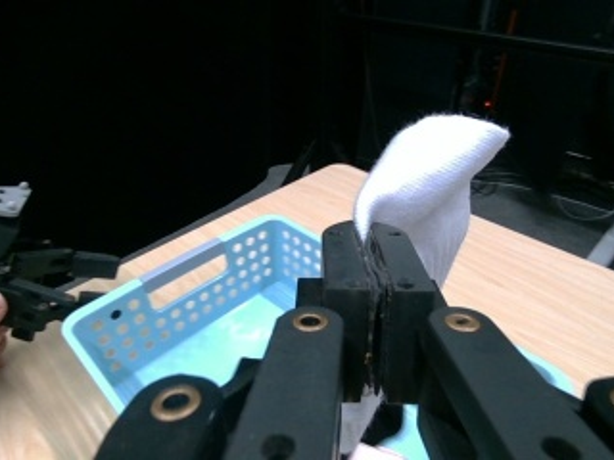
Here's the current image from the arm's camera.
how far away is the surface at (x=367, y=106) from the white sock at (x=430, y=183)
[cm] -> 152.2 cm
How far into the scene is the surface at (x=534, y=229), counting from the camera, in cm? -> 163.9 cm
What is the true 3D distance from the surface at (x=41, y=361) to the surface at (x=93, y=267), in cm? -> 9.3 cm
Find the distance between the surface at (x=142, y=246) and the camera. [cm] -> 132.5 cm
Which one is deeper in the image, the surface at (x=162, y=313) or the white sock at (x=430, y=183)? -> the surface at (x=162, y=313)
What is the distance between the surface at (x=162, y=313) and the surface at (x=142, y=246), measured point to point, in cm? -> 103.5 cm
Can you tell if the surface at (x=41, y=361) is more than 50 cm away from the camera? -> no
